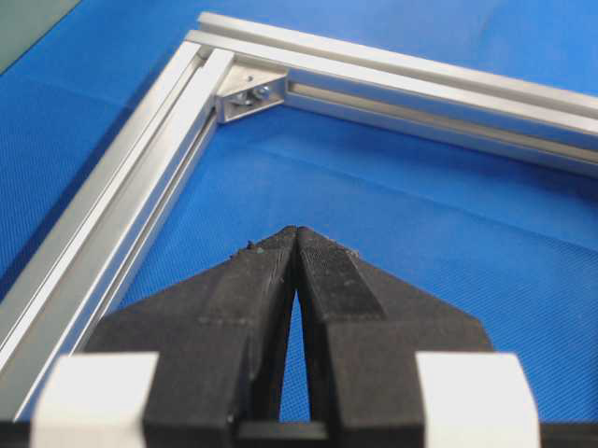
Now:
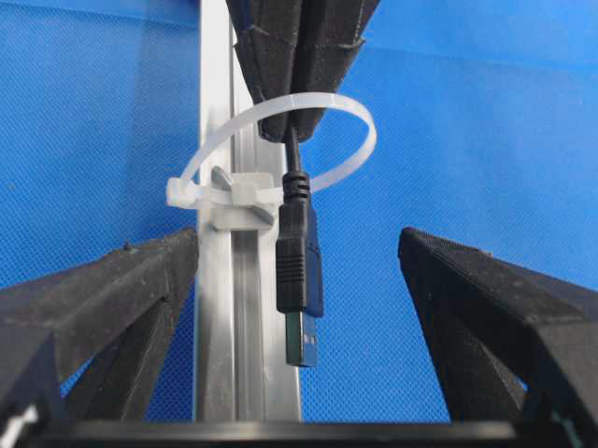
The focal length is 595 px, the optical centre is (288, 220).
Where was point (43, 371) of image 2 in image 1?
on the gripper
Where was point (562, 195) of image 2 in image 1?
out of view
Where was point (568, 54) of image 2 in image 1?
out of view
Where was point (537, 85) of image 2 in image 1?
out of view
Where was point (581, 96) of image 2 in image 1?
out of view
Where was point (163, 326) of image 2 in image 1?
on the gripper
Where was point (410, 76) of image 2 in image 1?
out of view
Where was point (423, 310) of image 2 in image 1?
on the gripper
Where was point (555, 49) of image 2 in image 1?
out of view
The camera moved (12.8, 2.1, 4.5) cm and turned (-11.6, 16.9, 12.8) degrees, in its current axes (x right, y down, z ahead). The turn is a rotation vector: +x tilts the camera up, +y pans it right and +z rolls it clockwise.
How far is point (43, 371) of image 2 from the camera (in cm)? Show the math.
Same point in image 1: it moves with the camera, so can't triangulate
Depth ~ 7.6 cm
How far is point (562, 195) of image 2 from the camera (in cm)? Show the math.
Same point in image 1: out of view, so can't triangulate
Depth ~ 24.9 cm
